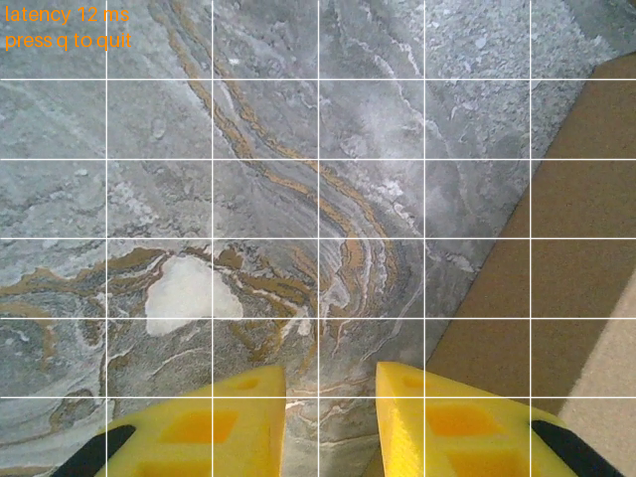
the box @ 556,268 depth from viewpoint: 97mm
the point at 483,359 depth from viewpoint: 101mm
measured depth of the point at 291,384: 102mm
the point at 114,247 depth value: 82mm
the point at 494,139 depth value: 114mm
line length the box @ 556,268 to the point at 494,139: 41mm
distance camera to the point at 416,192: 107mm
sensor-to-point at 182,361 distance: 91mm
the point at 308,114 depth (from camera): 93mm
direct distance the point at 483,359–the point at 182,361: 76mm
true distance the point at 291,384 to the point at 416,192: 61mm
